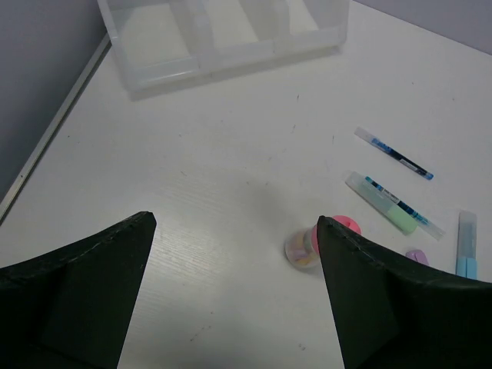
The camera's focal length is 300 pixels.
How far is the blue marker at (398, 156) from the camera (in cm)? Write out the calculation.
Physical span ≈ 14.0 cm
Endpoints: (355, 129), (431, 177)
Span in the image = √((431 − 355)² + (177 − 129)²) = 90 px
Distance from the camera = focal length × physical span ÷ span in the image = 300 × 14.0 ÷ 90 = 46.7 cm
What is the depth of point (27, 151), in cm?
40.6
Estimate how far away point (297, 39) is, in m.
0.469
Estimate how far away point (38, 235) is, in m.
0.359
